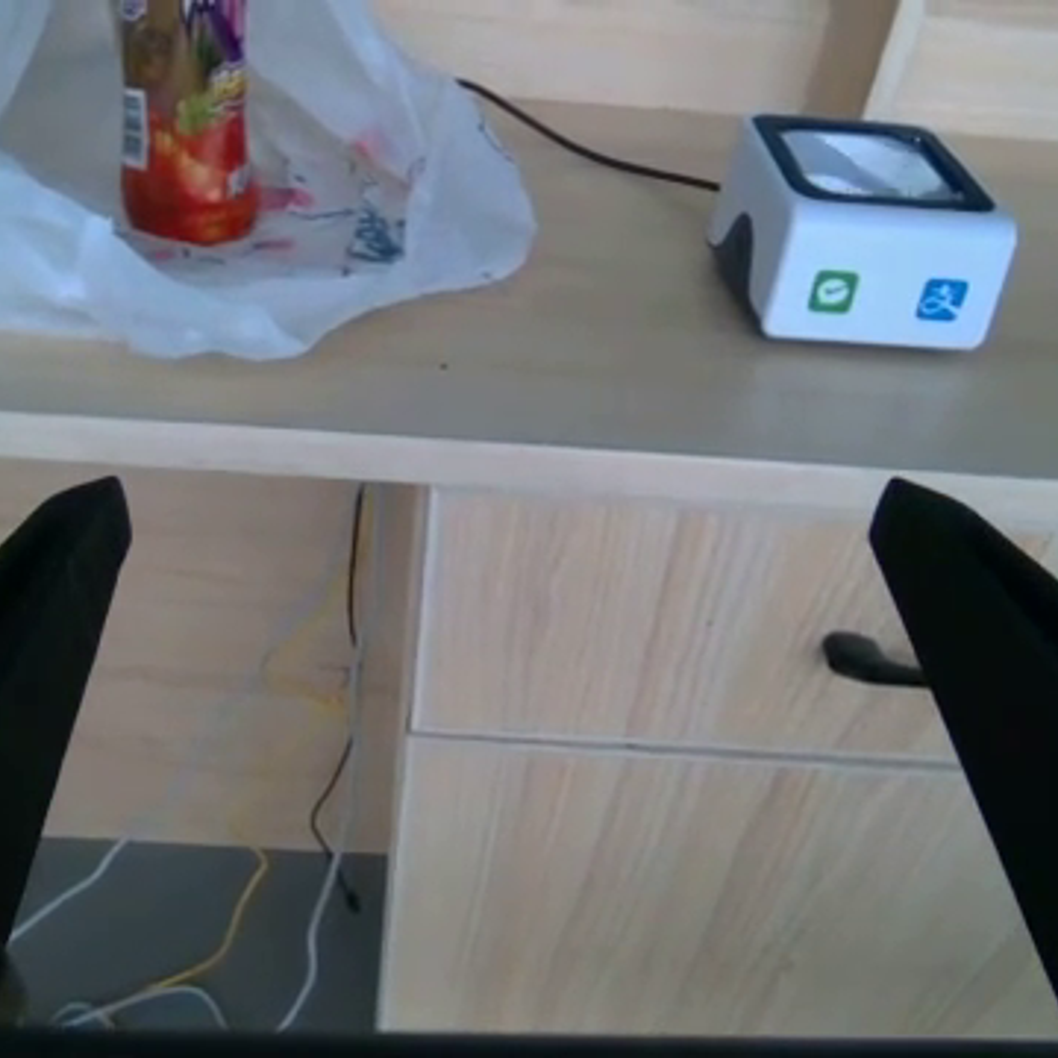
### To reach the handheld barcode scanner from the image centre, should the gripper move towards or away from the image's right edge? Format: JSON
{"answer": "towards"}

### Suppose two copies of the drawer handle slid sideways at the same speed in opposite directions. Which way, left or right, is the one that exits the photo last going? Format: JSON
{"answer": "left"}

